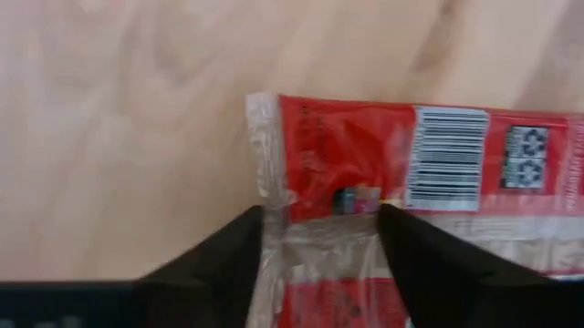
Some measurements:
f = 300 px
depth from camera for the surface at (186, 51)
3.5 in
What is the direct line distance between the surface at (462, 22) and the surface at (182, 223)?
4.7 in
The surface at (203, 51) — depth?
3.6 in
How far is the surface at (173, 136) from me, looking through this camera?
3.7 in
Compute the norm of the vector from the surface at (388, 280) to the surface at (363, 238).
0.7 in
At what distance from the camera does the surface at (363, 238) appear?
4.1 in
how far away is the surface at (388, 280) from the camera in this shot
4.1 in
